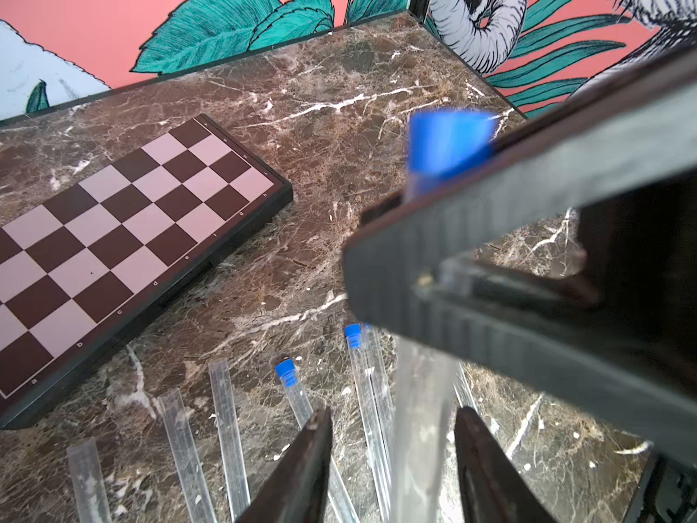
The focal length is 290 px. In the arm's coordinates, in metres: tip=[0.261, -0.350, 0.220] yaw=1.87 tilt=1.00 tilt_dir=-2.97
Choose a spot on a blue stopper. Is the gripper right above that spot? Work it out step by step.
Blue stopper: pixel (287, 375)
Going straight down, the gripper lands at: (344, 427)
Offset right in the picture: about -0.055 m
Offset up in the picture: about 0.039 m
Picture right, in the arm's axes = (cos(yaw), sin(yaw)) = (cos(1.87), sin(1.87)) = (-0.295, 0.956)
Picture up, in the arm's axes = (-sin(yaw), cos(yaw)) = (-0.956, -0.295)
Move = offset right * picture right + offset up * picture up = -0.055 * (-0.295, 0.956) + 0.039 * (-0.956, -0.295) = (-0.021, -0.064) m
Goal = tip + move = (0.261, -0.350) + (-0.021, -0.064) = (0.240, -0.414) m
Distance to move = sqrt((-0.021)^2 + (-0.064)^2) = 0.067 m
Lined up (within 0.02 m)? 0.067 >= 0.02, so no
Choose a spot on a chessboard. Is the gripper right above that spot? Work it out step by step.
Chessboard: pixel (87, 266)
Going straight down, the gripper lands at: (344, 427)
Offset right in the picture: about -0.236 m
Offset up in the picture: about 0.115 m
Picture right, in the arm's axes = (cos(yaw), sin(yaw)) = (cos(1.87), sin(1.87)) = (-0.295, 0.956)
Picture up, in the arm's axes = (-sin(yaw), cos(yaw)) = (-0.956, -0.295)
Move = offset right * picture right + offset up * picture up = -0.236 * (-0.295, 0.956) + 0.115 * (-0.956, -0.295) = (-0.040, -0.260) m
Goal = tip + move = (0.261, -0.350) + (-0.040, -0.260) = (0.221, -0.610) m
Distance to move = sqrt((-0.040)^2 + (-0.260)^2) = 0.263 m
Lined up (within 0.02 m)? 0.263 >= 0.02, so no
